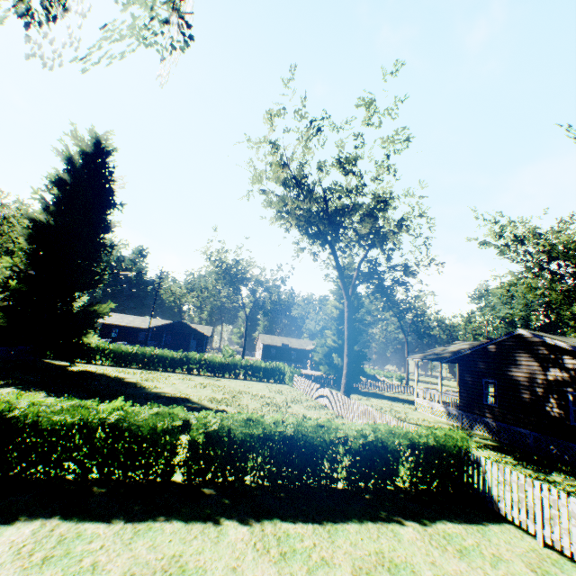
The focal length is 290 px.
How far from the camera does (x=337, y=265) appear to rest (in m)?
24.1

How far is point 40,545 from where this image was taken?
4.98m

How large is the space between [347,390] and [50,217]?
26859mm

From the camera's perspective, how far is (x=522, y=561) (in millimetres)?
6266

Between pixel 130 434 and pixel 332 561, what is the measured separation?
17.1 ft

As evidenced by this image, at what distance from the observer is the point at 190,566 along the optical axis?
4953mm

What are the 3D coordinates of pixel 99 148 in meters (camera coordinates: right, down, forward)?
(-16.08, -11.94, 24.56)

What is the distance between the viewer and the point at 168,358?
101ft

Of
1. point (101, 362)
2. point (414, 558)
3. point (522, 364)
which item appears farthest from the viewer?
point (101, 362)

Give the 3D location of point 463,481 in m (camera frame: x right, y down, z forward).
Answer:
(5.38, 5.96, 8.85)

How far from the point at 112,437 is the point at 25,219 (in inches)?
896

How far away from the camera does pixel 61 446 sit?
677cm

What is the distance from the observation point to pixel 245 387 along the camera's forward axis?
85.7 ft

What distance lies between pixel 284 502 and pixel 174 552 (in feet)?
9.94

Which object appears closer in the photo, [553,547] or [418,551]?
[418,551]

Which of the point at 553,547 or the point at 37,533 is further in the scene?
the point at 553,547

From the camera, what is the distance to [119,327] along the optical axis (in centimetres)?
5712

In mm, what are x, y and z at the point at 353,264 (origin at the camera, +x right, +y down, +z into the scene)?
(8475, -3098, 37406)

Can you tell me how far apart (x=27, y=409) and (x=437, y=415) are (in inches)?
1062

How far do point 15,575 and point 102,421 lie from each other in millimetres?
2938

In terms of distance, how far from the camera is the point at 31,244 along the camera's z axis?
70.3ft

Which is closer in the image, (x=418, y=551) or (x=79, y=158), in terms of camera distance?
(x=418, y=551)

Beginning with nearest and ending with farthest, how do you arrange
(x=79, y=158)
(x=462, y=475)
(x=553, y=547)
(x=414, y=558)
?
(x=414, y=558), (x=553, y=547), (x=462, y=475), (x=79, y=158)
